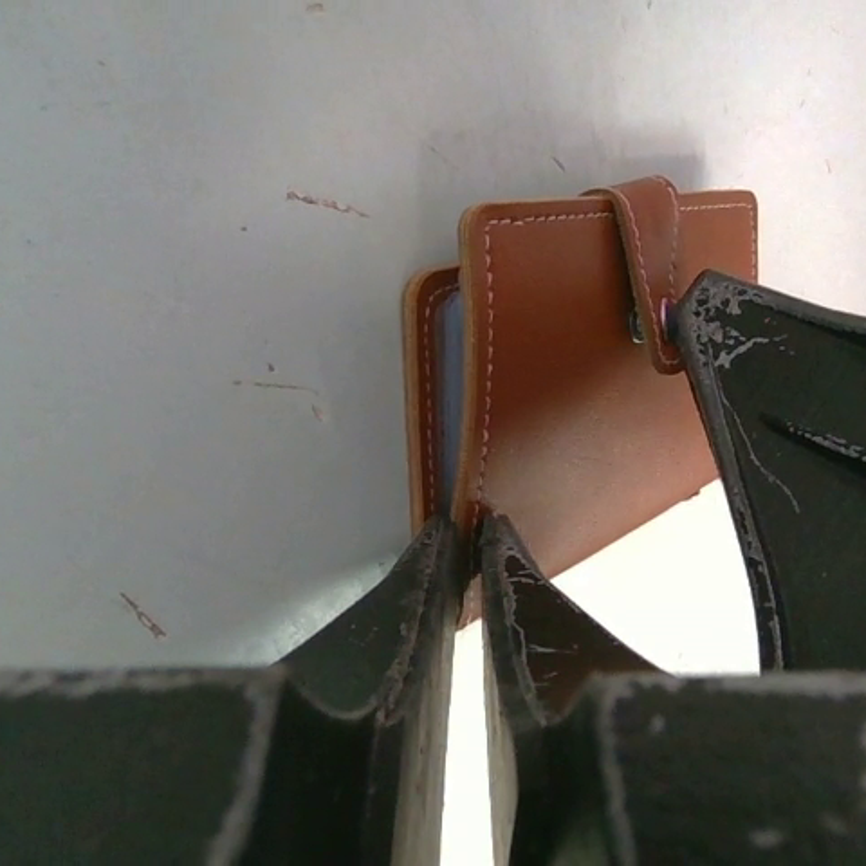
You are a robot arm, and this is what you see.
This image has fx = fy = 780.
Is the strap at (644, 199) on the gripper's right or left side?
Right.
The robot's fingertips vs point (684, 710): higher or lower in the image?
In the image, the robot's fingertips appear higher than point (684, 710).
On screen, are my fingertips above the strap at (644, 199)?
No.
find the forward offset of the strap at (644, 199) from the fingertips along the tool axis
That'd be 2.0 inches.
